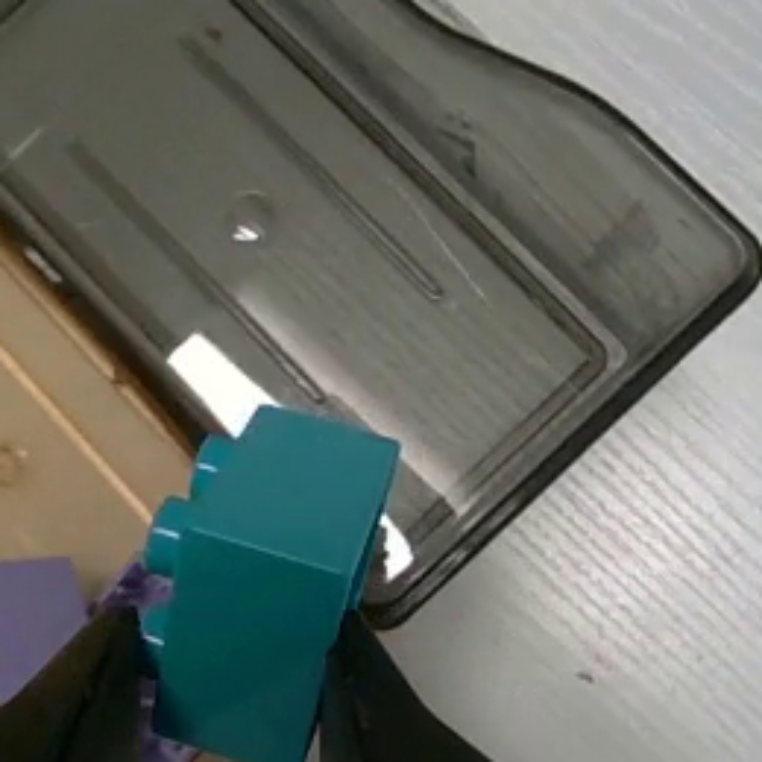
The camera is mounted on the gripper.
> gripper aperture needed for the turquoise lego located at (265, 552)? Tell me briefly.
The turquoise lego located at (265, 552) is roughly 2.3 centimetres across.
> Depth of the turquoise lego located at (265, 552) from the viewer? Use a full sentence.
Seen from the camera, the turquoise lego located at (265, 552) lies at a depth of 12.4 centimetres.
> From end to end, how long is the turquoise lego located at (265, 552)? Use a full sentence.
Judging from the image, the turquoise lego located at (265, 552) is about 4.3 centimetres long.
